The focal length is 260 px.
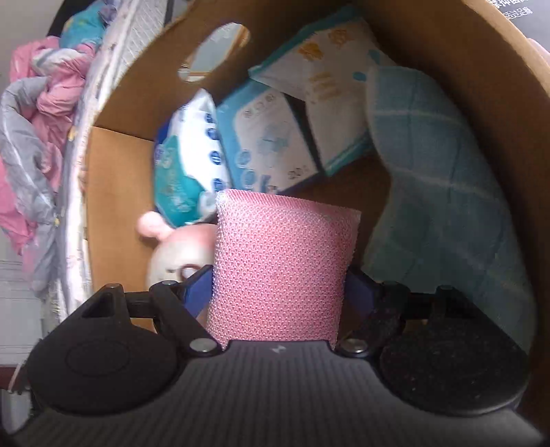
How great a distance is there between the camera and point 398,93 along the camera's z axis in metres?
0.114

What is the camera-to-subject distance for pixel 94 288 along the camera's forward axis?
16.8 cm

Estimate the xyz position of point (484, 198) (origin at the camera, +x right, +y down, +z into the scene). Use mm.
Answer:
(83, -5, 78)

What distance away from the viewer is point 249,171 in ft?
0.674

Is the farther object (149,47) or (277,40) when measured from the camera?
(277,40)

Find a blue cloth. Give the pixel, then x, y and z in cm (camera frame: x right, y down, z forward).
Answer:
[439, 165], at (7.3, -2.1, 9.9)

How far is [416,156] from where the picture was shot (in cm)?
11.1

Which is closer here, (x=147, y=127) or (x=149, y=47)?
(x=149, y=47)

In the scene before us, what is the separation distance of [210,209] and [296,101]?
0.109 metres

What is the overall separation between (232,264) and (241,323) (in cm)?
3.1

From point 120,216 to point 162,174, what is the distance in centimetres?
5.9

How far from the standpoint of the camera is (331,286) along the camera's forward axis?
0.399 feet

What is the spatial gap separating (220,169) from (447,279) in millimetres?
188

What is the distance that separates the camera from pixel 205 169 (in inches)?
8.13

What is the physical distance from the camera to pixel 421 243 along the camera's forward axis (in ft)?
0.435

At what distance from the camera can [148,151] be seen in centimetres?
26.8

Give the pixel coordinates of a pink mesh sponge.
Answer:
[282,268]

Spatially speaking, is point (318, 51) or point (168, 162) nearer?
point (318, 51)

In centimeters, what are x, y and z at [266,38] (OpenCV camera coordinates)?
(-1.1, -15.4, 19.2)
